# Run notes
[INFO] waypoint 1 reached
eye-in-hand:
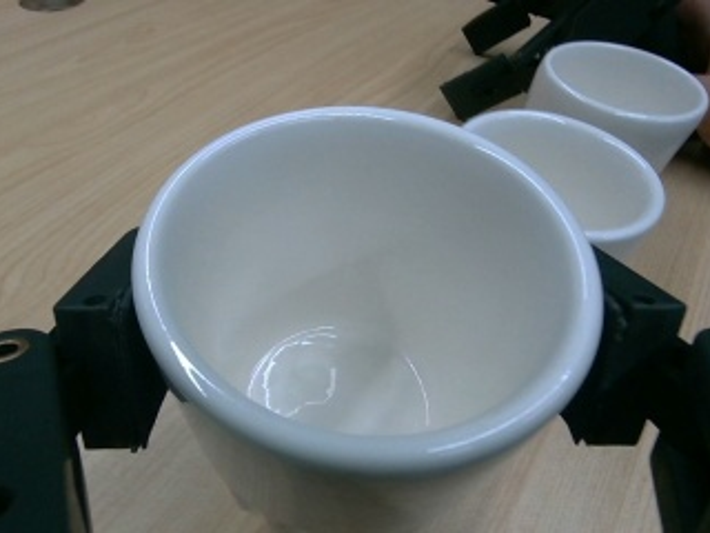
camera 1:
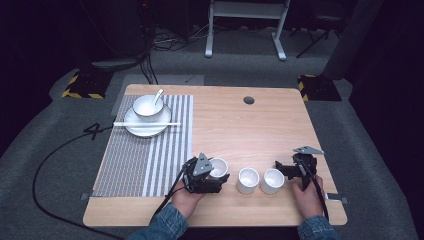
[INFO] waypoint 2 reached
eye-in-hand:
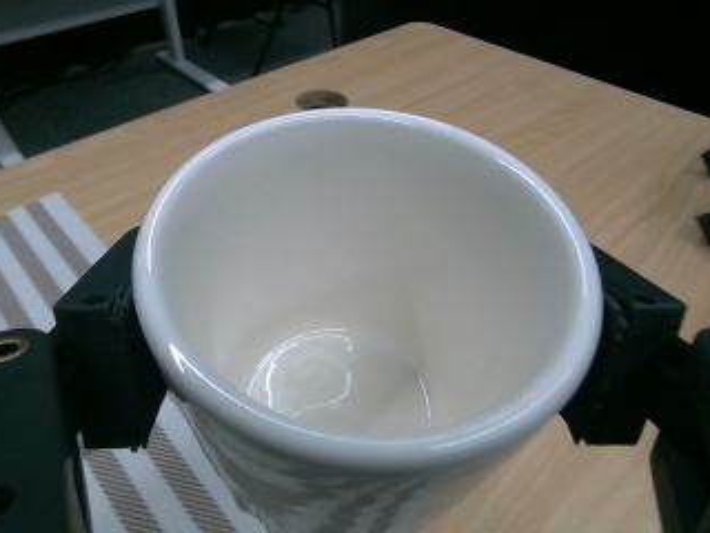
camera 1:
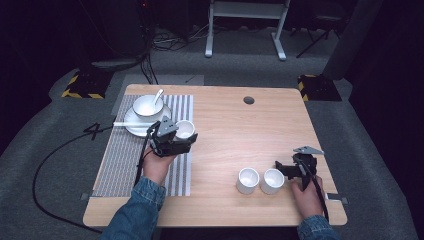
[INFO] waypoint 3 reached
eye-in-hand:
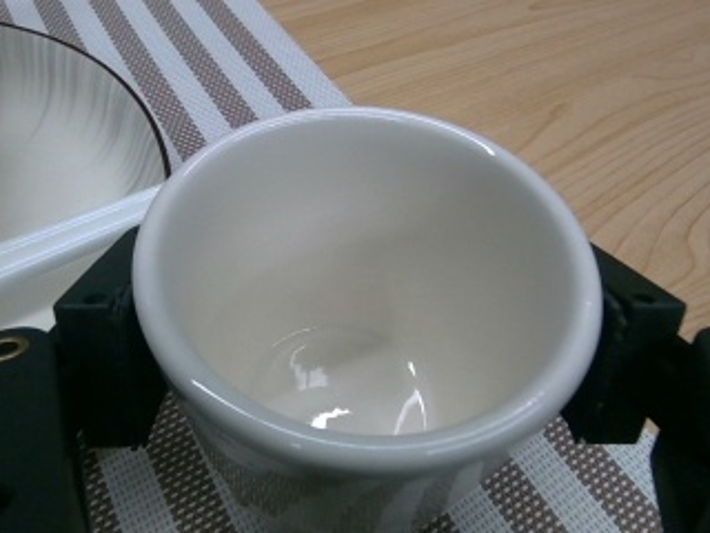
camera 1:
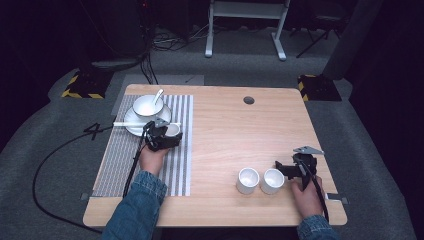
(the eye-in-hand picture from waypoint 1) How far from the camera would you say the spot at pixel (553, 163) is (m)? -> 0.178 m
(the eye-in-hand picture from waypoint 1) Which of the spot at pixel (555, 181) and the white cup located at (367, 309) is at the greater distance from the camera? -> the spot at pixel (555, 181)
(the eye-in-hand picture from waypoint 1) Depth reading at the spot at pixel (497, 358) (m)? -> 0.084 m
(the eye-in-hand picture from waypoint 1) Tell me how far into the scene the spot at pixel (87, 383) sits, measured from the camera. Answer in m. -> 0.066 m
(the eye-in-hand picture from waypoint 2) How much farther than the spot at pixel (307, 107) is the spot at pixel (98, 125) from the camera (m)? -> 1.246 m
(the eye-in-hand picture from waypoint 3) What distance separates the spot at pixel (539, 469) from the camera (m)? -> 0.126 m
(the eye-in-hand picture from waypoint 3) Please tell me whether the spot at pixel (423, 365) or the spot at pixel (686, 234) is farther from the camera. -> the spot at pixel (686, 234)
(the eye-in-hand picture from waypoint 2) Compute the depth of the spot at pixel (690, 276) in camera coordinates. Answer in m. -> 0.321 m
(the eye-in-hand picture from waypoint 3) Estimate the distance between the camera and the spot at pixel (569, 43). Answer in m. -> 0.237 m
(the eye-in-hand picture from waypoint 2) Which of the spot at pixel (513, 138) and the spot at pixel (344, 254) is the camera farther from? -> the spot at pixel (513, 138)
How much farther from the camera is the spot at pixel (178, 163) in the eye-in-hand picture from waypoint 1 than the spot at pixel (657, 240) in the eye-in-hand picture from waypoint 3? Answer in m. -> 0.070 m
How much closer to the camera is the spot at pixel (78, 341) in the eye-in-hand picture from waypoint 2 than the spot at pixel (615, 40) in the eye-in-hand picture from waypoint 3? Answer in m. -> 0.180 m
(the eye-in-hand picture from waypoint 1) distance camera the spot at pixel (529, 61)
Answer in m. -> 0.256 m
